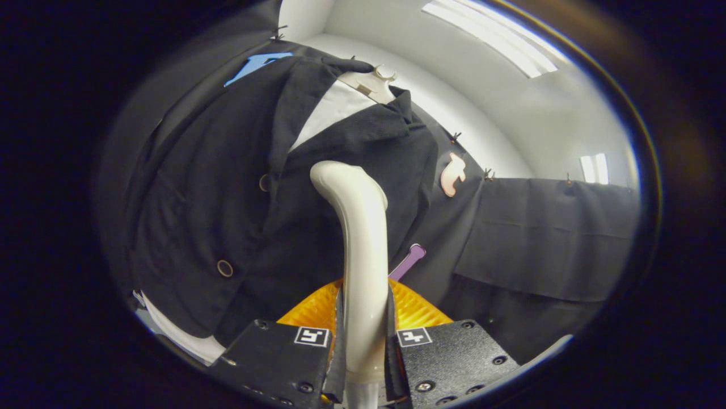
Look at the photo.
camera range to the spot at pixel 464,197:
101.1 cm
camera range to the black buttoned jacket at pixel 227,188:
15.3 cm
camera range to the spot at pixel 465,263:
91.2 cm
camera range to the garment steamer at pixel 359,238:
11.8 cm
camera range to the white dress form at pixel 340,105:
22.7 cm
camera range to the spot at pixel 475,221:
101.1 cm
